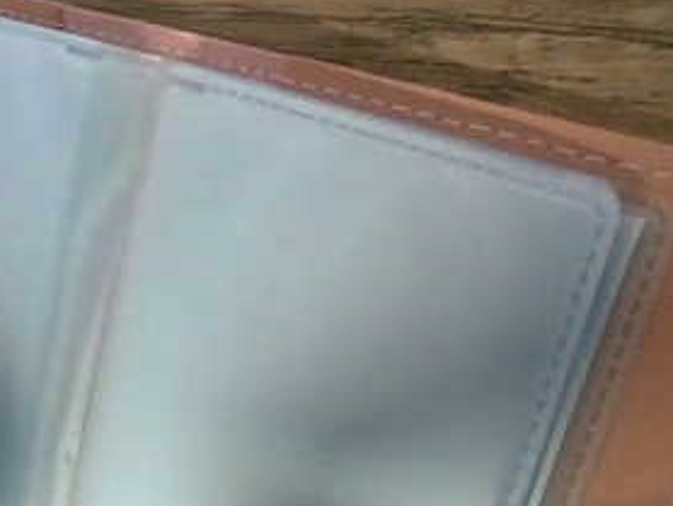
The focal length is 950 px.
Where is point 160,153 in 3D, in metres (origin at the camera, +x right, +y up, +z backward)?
(-0.022, 0.012, -0.117)

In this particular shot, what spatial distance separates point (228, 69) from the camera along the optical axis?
115 mm

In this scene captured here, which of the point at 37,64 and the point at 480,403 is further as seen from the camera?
the point at 37,64

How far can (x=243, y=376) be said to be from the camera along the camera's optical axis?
110mm

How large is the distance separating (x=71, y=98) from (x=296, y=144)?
3.9 cm

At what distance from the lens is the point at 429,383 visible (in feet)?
0.32

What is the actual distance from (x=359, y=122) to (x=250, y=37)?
26mm

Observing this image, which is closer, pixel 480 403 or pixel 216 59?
pixel 480 403

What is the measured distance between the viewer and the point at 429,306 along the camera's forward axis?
97mm

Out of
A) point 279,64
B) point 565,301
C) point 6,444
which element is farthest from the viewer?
point 6,444

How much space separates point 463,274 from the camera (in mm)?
95

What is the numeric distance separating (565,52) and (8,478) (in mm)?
99

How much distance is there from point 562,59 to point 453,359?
31 millimetres

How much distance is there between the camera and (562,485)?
0.09 meters

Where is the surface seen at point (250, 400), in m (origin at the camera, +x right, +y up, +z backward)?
(-0.010, -0.017, -0.110)

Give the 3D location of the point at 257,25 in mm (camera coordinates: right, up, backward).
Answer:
(-10, 28, -120)

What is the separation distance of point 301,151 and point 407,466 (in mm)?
36

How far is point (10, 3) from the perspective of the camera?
14.5 cm

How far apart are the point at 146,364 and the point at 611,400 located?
2.27 inches

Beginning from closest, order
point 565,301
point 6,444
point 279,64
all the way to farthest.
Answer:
point 565,301 < point 279,64 < point 6,444

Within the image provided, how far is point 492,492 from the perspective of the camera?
0.09 meters

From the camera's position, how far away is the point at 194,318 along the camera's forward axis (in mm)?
114

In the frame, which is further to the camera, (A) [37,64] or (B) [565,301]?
(A) [37,64]
